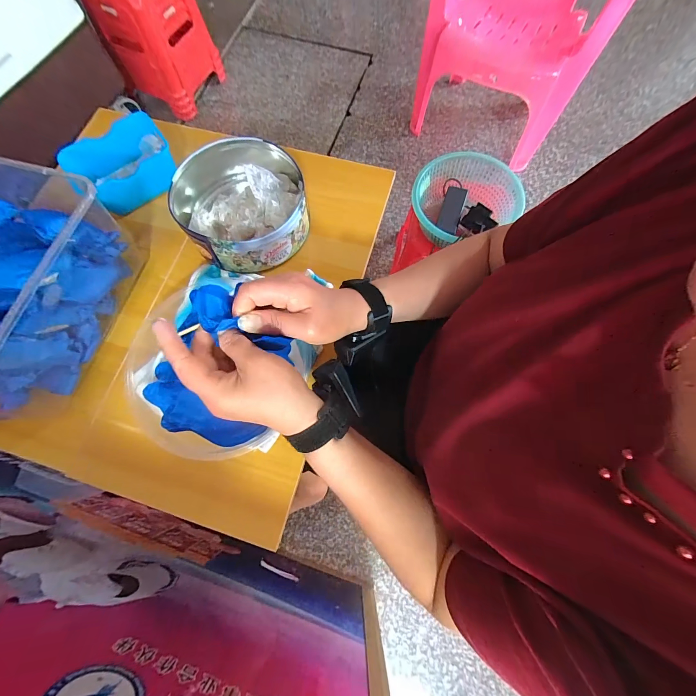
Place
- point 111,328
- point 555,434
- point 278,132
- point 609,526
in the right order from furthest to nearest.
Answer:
point 278,132 → point 111,328 → point 555,434 → point 609,526

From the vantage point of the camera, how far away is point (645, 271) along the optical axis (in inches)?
7.29

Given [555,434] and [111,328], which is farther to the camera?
[111,328]

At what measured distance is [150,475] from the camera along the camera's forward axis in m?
0.395

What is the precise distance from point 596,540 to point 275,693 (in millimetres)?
450

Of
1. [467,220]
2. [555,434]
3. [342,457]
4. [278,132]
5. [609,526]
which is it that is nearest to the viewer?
[609,526]

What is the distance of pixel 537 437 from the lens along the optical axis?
0.211 m

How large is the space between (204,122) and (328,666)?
5.217 feet

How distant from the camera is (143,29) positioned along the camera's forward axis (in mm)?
925

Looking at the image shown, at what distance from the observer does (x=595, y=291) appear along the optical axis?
20.5cm

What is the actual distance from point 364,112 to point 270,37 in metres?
0.520

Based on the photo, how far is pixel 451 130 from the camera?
43.65 inches

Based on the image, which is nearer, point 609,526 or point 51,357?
point 609,526

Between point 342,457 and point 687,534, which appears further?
point 342,457

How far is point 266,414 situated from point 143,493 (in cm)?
25.3

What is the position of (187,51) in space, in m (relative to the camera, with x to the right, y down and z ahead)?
(-0.545, -1.006, 1.048)

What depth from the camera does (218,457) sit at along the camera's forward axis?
1.235 ft

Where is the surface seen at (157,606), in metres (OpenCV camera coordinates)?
(-0.281, 0.380, 0.455)

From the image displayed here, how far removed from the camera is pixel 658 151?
19.7cm

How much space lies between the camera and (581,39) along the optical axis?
814 mm

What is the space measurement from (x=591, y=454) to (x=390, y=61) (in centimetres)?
156.9

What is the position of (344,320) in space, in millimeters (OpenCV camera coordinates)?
(-3, -28, 317)

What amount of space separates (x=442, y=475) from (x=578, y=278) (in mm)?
183
